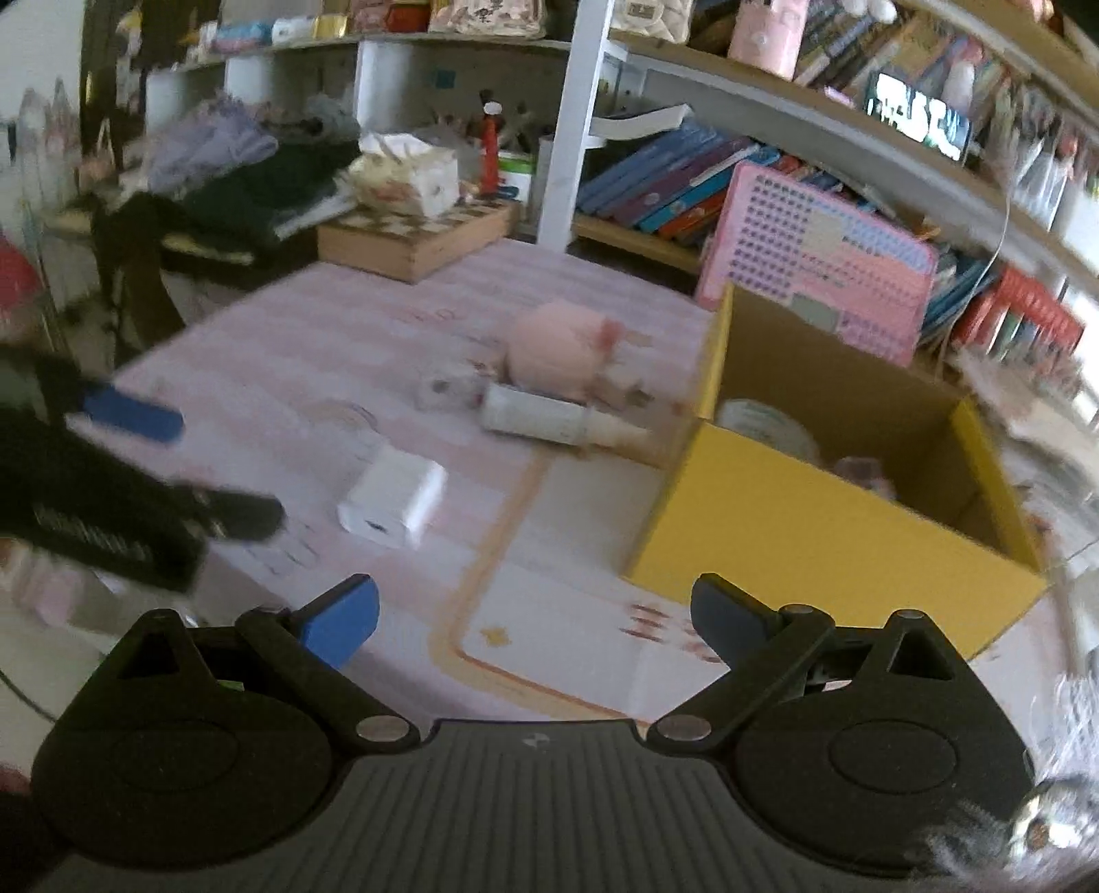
Input: Is the white charger block located at [393, 496] too wide to fit between gripper fingers opened all the way to 30 millimeters? (Y/N)
Output: Y
Input: To be placed on the pink plush toy, does the white charger block located at [393, 496] have to go down or up in the frame?
Output: Up
Input: For the pink plush toy to end up at the yellow cardboard box located at [818, 516], does it shift right or left?
Output: Right
